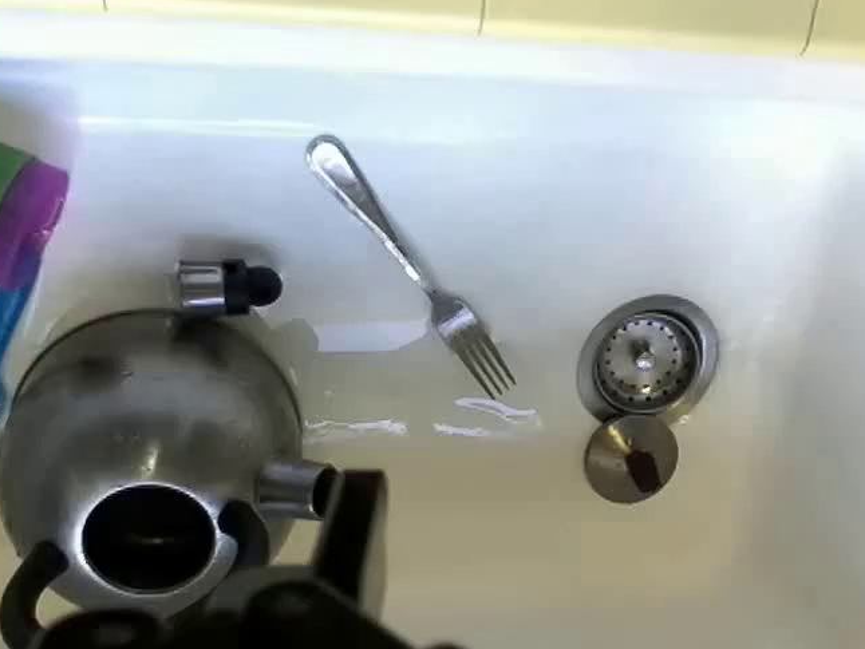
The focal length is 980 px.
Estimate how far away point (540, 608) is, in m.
0.82
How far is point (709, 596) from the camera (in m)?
0.84
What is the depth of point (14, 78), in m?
0.56
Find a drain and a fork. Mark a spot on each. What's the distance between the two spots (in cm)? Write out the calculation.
Drain: pixel (646, 361), depth ≈ 73.6 cm
Fork: pixel (461, 328), depth ≈ 67.7 cm
Difference in the image plane ≈ 14.0 cm
Depth difference = 73.6 − 67.7 = 5.9 cm
Total distance = √(difference in the image plane² + depth difference²) = √(14.0² + 5.9²) = 15.2 cm
